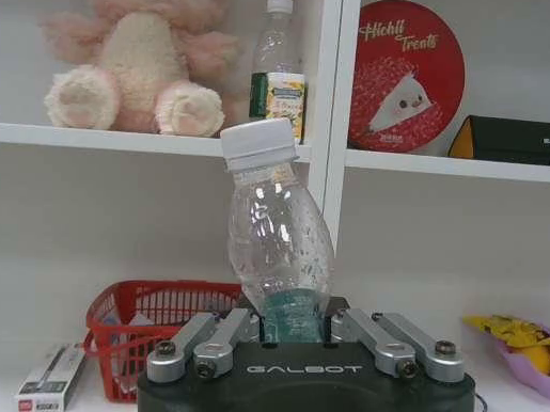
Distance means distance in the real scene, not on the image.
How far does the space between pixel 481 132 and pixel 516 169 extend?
0.16 meters

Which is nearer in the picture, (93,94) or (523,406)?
(93,94)

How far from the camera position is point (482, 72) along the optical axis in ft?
2.28

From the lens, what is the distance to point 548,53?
2.309 ft

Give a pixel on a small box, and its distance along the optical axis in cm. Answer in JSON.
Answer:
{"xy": [48, 378], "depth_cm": 53.3}

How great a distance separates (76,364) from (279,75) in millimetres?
476

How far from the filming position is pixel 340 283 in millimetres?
720

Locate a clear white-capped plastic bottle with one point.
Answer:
(276, 228)

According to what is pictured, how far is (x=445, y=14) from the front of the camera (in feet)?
2.21

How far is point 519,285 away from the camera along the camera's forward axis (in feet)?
2.49

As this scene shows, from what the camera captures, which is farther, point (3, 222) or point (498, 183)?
point (498, 183)

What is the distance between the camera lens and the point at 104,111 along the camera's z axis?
0.44 meters

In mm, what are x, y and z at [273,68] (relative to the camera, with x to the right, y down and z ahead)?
(-1, -168, 511)

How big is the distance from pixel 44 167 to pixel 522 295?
84.8 centimetres

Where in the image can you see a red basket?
(141, 318)

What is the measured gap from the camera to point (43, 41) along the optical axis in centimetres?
60.8

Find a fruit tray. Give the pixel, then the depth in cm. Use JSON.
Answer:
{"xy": [547, 361], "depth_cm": 66.0}

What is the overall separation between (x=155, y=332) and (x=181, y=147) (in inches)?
8.98

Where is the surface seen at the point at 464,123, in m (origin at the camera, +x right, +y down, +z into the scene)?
(0.288, -0.126, 0.639)

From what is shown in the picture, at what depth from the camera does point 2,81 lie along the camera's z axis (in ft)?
2.00

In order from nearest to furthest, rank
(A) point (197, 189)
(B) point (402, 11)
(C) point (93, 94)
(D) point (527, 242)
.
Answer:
(C) point (93, 94) → (B) point (402, 11) → (A) point (197, 189) → (D) point (527, 242)
